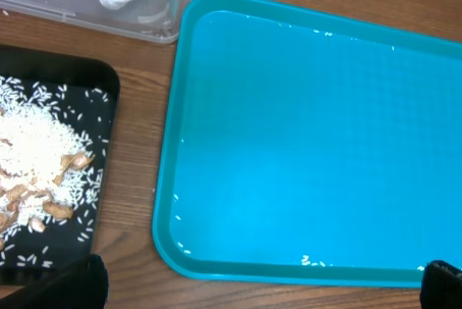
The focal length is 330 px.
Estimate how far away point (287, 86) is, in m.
0.370
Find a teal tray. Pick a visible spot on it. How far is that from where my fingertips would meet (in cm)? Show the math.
Where the fingertips would meet: pixel (262, 273), depth ≈ 9.5 cm
Teal tray: pixel (338, 178), depth ≈ 35.6 cm
Ahead = object depth − fingertip depth = 35.6 − 9.5 = 26.1 cm
Right of the fingertips ≈ 7.9 cm
Down from the fingertips ≈ -0.9 cm
Straight-line distance = √(ahead² + right² + down²) = √(26.1² + 7.9² + (-0.9)²) = 27.3 cm
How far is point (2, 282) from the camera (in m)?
0.253
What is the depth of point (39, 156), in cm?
28.3
